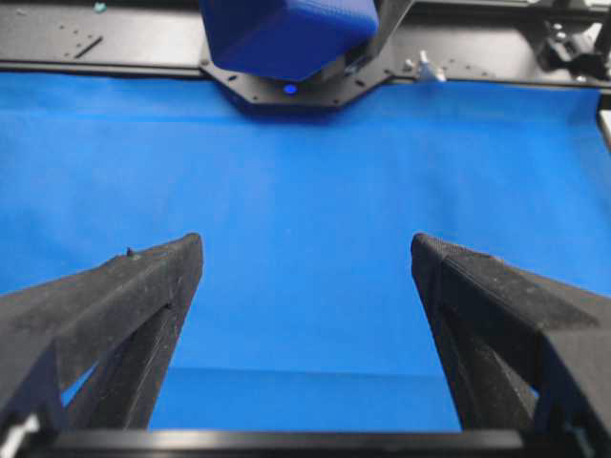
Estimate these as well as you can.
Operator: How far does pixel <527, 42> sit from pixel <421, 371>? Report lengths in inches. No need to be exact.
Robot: 18 inches
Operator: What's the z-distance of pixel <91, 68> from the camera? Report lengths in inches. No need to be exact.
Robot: 24 inches
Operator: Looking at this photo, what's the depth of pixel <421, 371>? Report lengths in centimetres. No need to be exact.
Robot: 43 centimetres
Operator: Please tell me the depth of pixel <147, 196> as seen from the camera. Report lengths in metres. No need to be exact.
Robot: 0.52 metres
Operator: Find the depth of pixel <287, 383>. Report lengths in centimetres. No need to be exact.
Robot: 42 centimetres
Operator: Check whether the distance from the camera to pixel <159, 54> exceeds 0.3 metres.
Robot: yes
